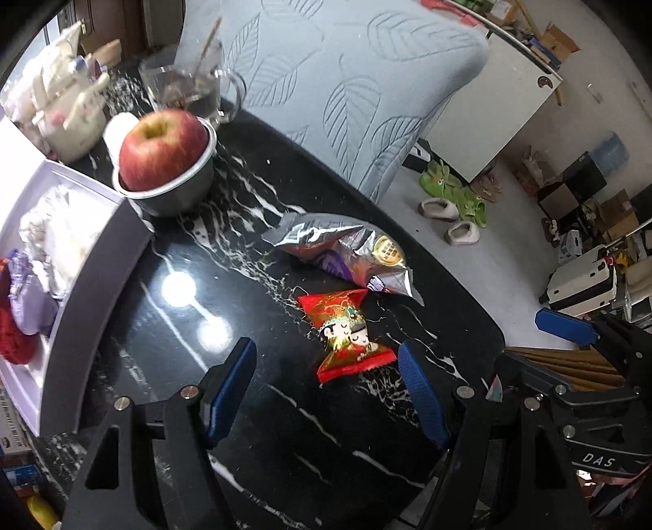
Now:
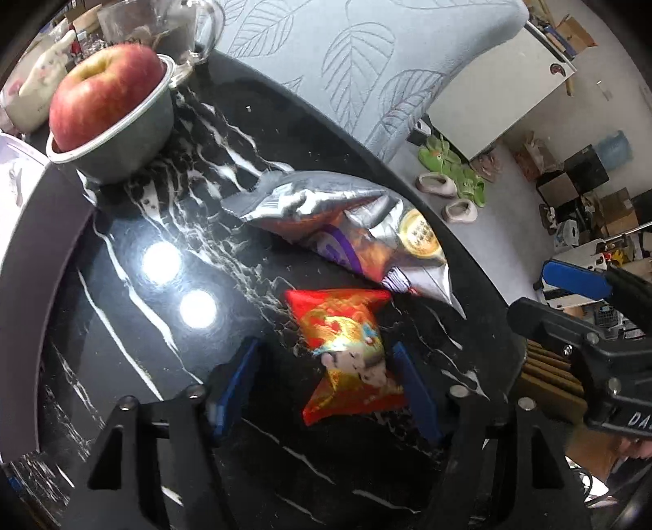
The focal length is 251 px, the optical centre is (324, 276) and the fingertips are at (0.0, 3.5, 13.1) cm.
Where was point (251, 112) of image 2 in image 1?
[270, 165]
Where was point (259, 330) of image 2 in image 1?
[284, 321]
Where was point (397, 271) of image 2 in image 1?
[376, 277]
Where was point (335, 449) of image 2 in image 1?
[339, 412]
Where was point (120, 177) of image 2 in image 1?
[174, 213]
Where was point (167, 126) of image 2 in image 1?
[211, 177]
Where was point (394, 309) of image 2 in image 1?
[379, 307]
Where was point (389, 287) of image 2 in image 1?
[371, 289]
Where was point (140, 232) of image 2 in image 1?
[193, 254]
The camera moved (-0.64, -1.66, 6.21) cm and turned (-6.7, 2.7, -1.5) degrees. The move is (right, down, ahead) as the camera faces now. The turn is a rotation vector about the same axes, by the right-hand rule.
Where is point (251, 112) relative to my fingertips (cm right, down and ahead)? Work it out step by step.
Same point in image 1: (270, 165)
Lens distortion: too large to triangulate
Depth ~ 15.7 cm
Right of the camera ~ -5.6 cm
Down from the camera ~ -12.5 cm
From the fingertips = (right, down, depth) - fingertips = (-5.6, -12.5, 15.7) - (0.0, 3.5, 13.1) = (-5.6, -16.0, 2.6) cm
Between the fingers? no
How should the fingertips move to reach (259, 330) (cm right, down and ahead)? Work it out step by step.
Same point in image 1: (284, 321)
Lens distortion: small
Corrected for the turn = (284, 321) rotated by (6.7, -2.7, 1.5) degrees = (272, 290)
Disparity in y = 290 - 330 = -40 px
Pixels from centre = 290 - 276 = 14 px
Depth = (focal length * move down - pixels from centre * move ahead) / disparity = (251 * (-1.66) - 14 * 6.21) / (-40) = (-416.66 - 86.94) / (-40) = -503.6 / (-40) = 12.6 cm
Right of the camera ~ -3.4 cm
Down from the camera ~ 2.8 cm
From the fingertips = (right, down, depth) - fingertips = (-3.4, 2.8, 12.6) - (0.0, 3.5, 13.1) = (-3.4, -0.7, -0.5) cm
Between the fingers? maybe
